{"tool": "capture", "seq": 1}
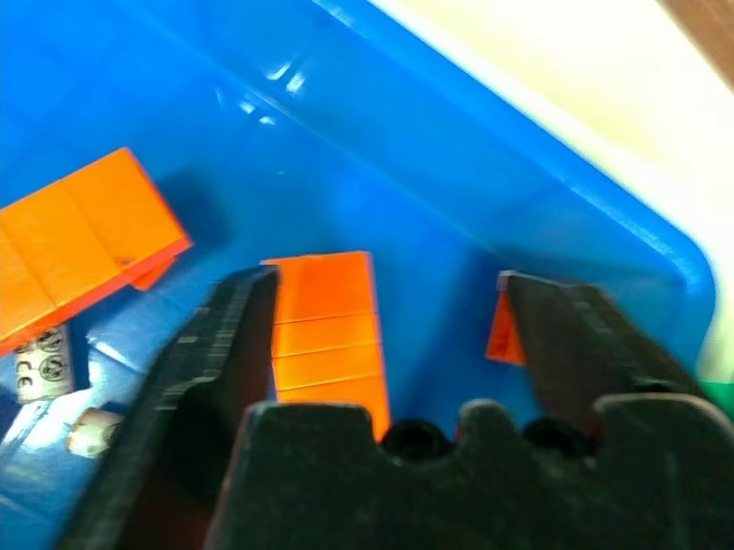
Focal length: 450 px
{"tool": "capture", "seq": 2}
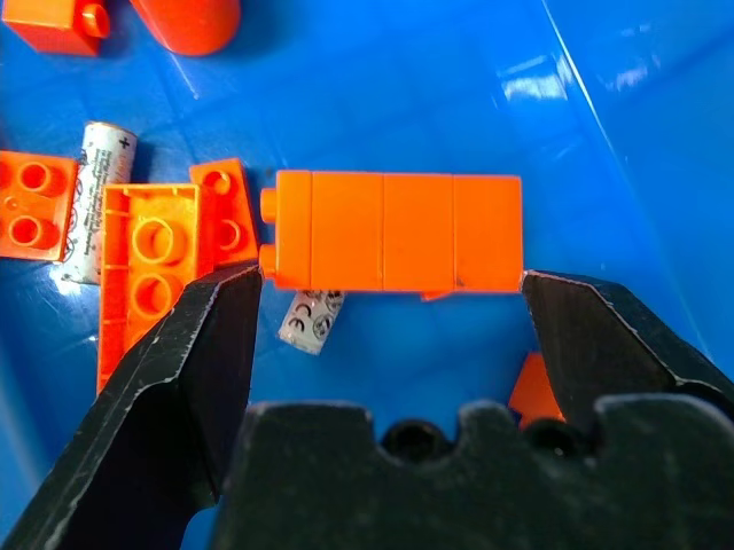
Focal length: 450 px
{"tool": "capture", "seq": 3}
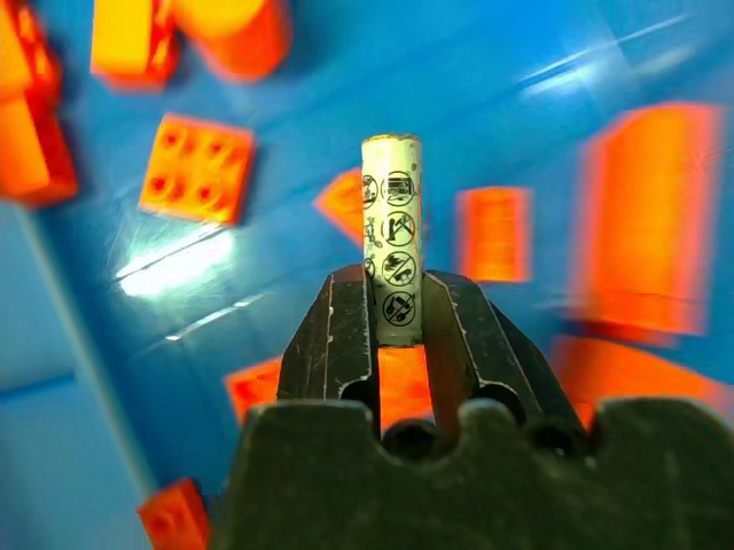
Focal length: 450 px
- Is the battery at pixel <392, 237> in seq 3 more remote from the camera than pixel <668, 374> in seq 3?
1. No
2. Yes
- 1.
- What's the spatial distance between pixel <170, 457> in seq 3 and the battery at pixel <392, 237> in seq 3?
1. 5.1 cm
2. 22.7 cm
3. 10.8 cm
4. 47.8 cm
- 3.
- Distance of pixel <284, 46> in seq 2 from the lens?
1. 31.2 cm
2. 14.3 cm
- 2.
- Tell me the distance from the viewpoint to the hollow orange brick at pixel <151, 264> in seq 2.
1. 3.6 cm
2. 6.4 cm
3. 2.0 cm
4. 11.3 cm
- 4.
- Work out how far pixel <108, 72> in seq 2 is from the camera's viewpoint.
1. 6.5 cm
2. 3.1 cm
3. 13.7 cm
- 3.
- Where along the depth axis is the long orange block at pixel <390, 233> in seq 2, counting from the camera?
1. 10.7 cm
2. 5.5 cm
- 1.
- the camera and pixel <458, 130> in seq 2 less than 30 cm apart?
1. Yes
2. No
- 1.
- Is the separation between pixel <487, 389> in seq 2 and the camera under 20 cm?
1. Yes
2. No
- 1.
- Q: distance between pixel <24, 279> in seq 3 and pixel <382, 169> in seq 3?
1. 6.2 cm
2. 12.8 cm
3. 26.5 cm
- 2.
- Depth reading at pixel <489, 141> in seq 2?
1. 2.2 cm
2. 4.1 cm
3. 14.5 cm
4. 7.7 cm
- 3.
